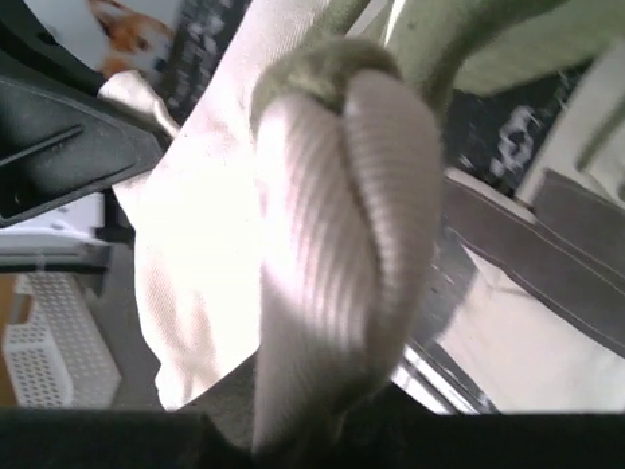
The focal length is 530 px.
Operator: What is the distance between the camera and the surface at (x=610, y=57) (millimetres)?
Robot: That's 322 millimetres.
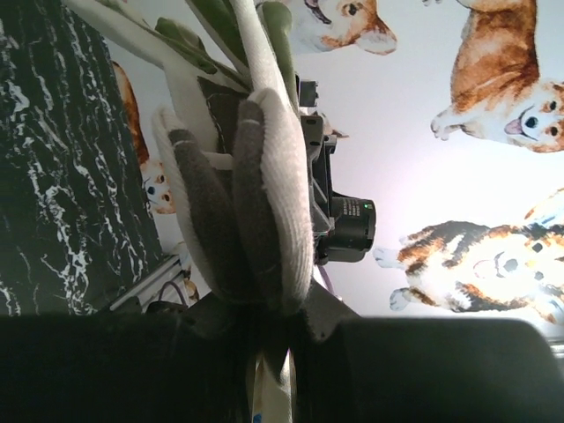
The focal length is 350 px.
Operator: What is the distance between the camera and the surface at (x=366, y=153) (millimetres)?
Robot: That's 736 millimetres.
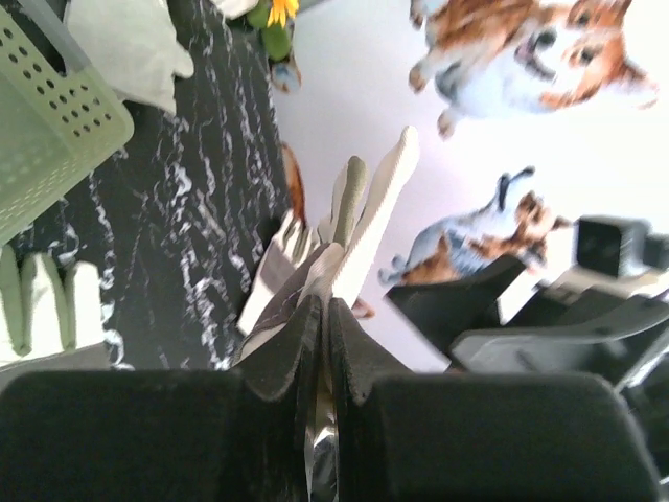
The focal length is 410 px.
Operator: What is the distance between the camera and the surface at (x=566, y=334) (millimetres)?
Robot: That's 212 millimetres.
